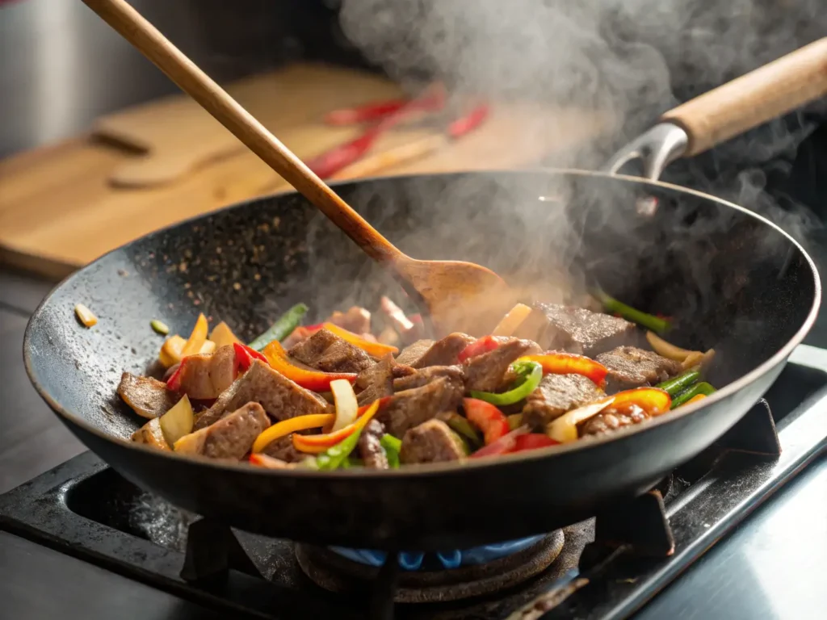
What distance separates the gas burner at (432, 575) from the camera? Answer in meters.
About 0.54 meters.
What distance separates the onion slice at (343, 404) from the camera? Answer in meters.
About 0.56 meters.
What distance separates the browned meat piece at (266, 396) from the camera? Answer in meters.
About 0.58 meters.
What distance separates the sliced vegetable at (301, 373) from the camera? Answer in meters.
About 0.61 meters.
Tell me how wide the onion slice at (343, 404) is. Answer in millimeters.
About 9 millimeters.
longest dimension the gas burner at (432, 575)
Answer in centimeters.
About 9 centimeters.
